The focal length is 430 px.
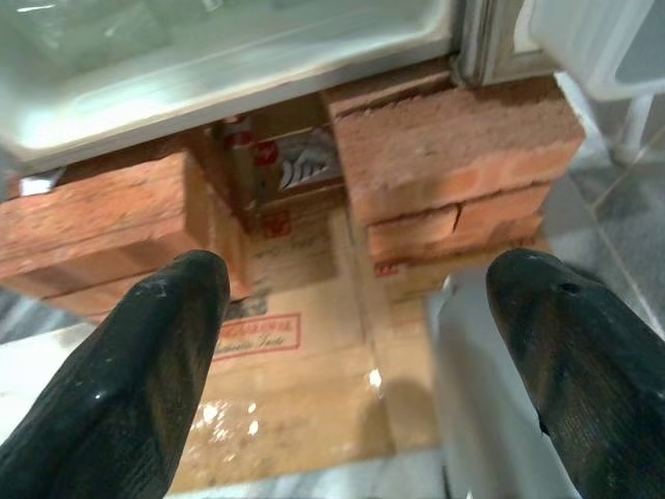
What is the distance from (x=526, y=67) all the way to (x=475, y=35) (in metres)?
0.05

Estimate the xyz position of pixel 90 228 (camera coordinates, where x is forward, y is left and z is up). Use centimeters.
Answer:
(41.0, 23.8, 2.1)

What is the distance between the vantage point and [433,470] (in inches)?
17.79

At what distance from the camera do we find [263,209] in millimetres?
616

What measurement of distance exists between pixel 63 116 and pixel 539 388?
465 mm

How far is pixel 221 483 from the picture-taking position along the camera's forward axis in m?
0.48

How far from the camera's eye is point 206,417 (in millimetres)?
515

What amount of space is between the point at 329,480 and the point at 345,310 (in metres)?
0.19

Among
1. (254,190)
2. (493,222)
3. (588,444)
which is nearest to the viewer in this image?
(588,444)

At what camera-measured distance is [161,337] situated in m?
0.06

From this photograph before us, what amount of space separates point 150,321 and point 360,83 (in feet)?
1.26

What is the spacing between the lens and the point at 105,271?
0.43 meters

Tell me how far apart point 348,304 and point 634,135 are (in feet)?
1.39

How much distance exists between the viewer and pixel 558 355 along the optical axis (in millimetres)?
73

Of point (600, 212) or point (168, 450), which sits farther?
point (600, 212)

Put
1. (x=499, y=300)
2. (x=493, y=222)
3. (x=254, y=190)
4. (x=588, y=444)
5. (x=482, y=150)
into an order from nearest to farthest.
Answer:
(x=588, y=444) → (x=499, y=300) → (x=482, y=150) → (x=493, y=222) → (x=254, y=190)

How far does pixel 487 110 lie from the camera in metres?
0.38

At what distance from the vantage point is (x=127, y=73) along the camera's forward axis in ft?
1.35

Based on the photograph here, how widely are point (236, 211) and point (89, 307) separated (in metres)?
0.21

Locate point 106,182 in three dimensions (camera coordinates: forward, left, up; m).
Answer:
(0.429, 0.233, 0.069)

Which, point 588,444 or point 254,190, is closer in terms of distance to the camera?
point 588,444

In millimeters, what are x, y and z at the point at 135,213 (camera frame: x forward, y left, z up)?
(407, 193, 35)

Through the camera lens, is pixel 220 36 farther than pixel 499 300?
Yes
